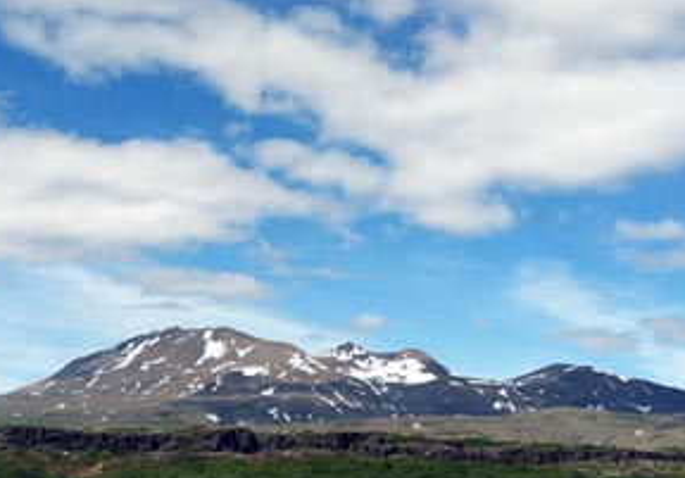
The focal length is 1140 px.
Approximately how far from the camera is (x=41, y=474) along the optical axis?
200ft

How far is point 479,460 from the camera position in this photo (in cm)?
7609

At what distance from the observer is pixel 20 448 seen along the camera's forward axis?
249 ft

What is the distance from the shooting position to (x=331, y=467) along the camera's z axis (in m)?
65.4

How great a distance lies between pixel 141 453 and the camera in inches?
2935
